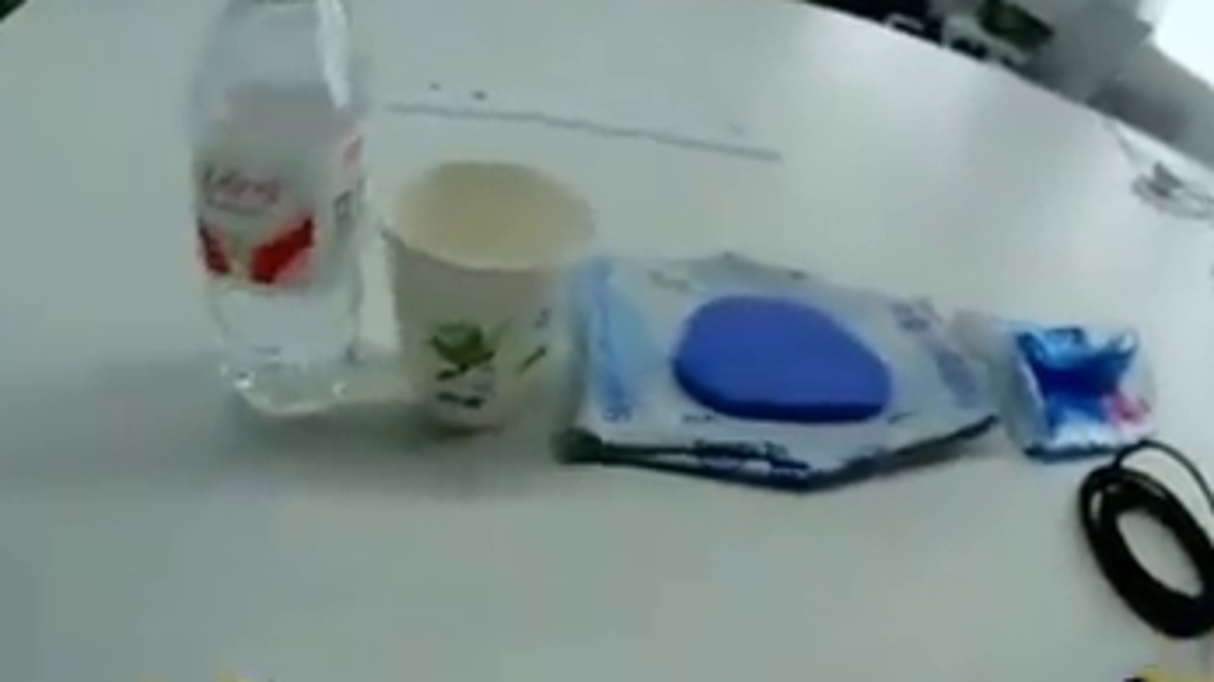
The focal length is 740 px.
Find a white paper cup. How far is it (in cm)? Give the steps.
Pixel: (488, 236)
Edges: (438, 418), (503, 164)
Size in pixels = √((503 - 438)² + (418 - 164)²) = 262 px
Physical size ≈ 9.5 cm
Depth = focal length × physical size / size in pixels = 740 × 9.5 / 262 = 26.8 cm
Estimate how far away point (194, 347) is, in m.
0.26
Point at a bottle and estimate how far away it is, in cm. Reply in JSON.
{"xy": [278, 96], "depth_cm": 17.2}
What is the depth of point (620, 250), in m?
0.39
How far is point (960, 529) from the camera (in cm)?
30.7
